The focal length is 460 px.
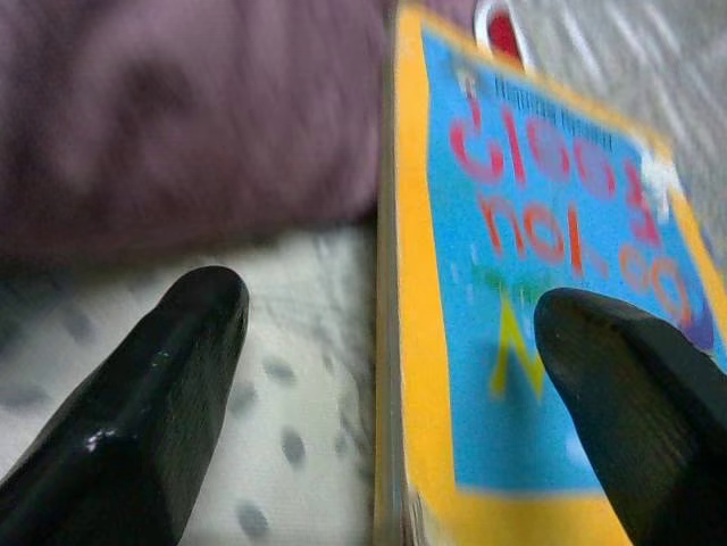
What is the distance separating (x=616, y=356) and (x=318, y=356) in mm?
71

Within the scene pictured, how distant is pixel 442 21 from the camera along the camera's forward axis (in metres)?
0.181

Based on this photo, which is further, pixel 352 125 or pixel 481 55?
pixel 481 55

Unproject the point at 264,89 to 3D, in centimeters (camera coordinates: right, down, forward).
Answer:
(-2.0, -3.6, 9.2)

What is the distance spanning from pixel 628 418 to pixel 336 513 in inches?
2.56

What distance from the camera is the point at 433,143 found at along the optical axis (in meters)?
0.141

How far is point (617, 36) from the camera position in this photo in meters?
0.328

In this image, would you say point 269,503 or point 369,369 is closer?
point 269,503

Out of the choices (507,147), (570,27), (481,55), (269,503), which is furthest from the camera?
(570,27)

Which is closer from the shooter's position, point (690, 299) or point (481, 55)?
point (690, 299)

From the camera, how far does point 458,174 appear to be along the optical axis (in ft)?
0.456

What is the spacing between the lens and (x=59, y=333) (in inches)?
3.68

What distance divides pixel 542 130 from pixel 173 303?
14.8 centimetres

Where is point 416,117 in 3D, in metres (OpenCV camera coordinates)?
(0.016, -0.048, 0.143)

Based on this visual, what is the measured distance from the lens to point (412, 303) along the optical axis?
11.1cm

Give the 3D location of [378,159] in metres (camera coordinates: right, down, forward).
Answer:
(0.004, -0.032, 0.133)

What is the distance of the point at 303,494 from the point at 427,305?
51 millimetres

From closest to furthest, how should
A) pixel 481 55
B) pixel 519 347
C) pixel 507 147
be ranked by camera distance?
pixel 519 347
pixel 507 147
pixel 481 55

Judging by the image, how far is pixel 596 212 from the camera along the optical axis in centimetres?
16.2

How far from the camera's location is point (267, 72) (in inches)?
3.60

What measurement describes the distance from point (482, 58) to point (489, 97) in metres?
0.024

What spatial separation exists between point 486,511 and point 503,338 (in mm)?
41

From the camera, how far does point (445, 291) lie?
11.7 cm
